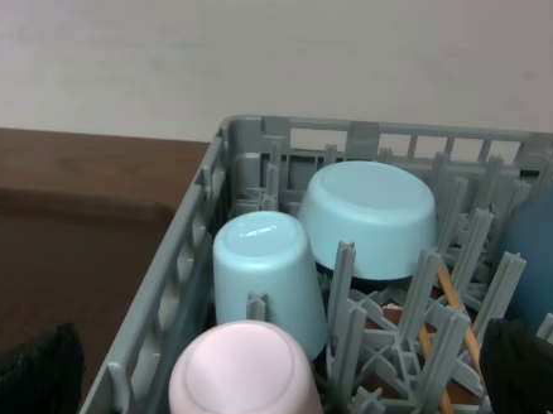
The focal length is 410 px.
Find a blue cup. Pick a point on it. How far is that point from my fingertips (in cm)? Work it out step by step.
Where the fingertips would meet: pixel (271, 355), depth ≈ 9.5 cm
Blue cup: pixel (260, 250), depth ≈ 22.9 cm
Forward = object depth - fingertip depth = 22.9 - 9.5 = 13.4 cm
Right of the fingertips ≈ -0.6 cm
Down from the fingertips ≈ -1.0 cm
Distance = √(forward² + right² + down²) = √(13.4² + (-0.6)² + (-1.0)²) = 13.5 cm
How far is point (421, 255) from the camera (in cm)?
26.1
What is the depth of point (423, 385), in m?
0.242
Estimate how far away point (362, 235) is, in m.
0.285
